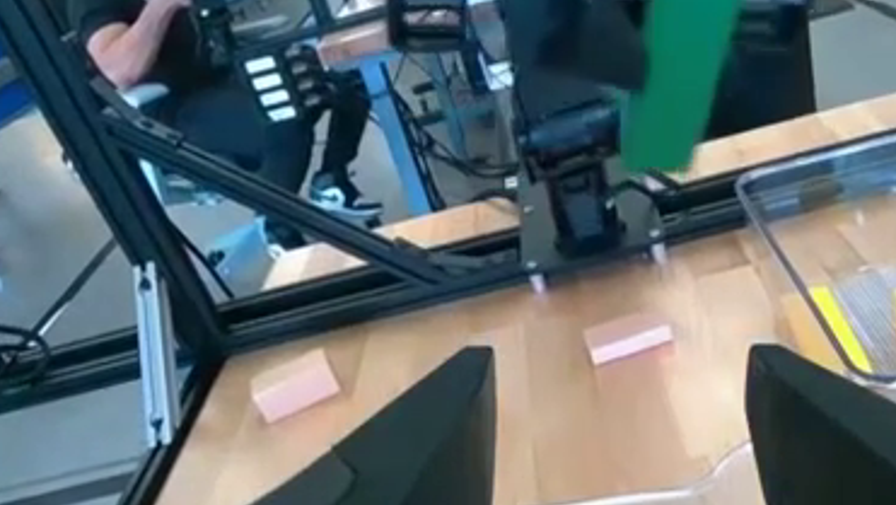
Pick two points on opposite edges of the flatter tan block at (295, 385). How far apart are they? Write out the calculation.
Real size ≈ 6.6 cm
Edge pixels: (254, 403), (332, 370)
Size in pixels = √((332 - 254)² + (403 - 370)²) = 85 px
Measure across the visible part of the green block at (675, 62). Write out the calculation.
Real size ≈ 2.1 cm
Edge pixels: (648, 57), (719, 72)
Size in pixels = √((719 - 648)² + (72 - 57)²) = 73 px
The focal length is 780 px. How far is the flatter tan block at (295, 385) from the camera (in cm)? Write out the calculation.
Distance = focal length · real size / size in pixels = 780 · 6.6 / 85 = 60.6 cm
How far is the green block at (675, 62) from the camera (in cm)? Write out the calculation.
Distance = focal length · real size / size in pixels = 780 · 2.1 / 73 = 22.4 cm
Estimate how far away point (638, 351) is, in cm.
56.8
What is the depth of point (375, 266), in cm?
72.2
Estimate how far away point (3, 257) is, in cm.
345.3
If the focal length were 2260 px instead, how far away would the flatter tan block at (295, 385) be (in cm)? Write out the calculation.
Distance = focal length · real size / size in pixels = 2260 · 6.6 / 85 = 175.5 cm
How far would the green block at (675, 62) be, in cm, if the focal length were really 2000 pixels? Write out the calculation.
Distance = focal length · real size / size in pixels = 2000 · 2.1 / 73 = 57.5 cm
